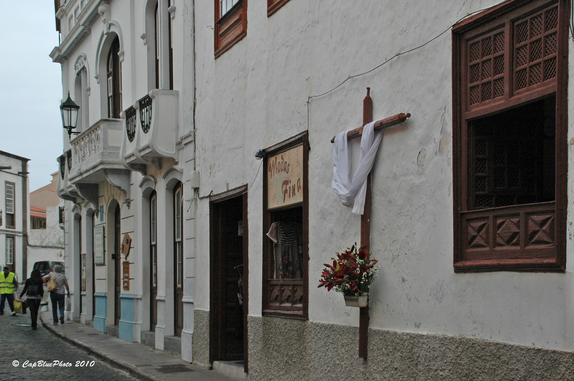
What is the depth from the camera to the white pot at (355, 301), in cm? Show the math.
Opposite edges: (344, 300), (367, 301)
Actual size across the line of sight ≈ 23.7 cm
Apparent size = √((367 - 344)² + (301 - 300)²) = 23 px
Focal length ≈ 720 px
Depth = focal length × actual size / apparent size = 720 × 23.7 / 23 = 741.9 cm
